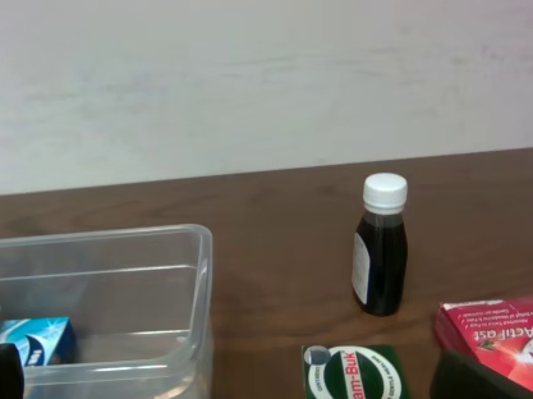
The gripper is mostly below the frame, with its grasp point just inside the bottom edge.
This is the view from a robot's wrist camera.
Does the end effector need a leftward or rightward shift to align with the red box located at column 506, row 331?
Right
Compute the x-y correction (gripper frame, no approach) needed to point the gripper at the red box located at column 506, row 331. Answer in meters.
Right by 0.181 meters, down by 0.100 meters
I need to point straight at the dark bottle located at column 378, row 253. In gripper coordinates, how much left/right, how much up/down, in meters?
Right by 0.113 meters, down by 0.074 meters
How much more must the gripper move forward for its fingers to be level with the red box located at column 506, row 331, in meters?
0.144 meters
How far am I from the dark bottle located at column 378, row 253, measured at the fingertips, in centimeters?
24.4 centimeters
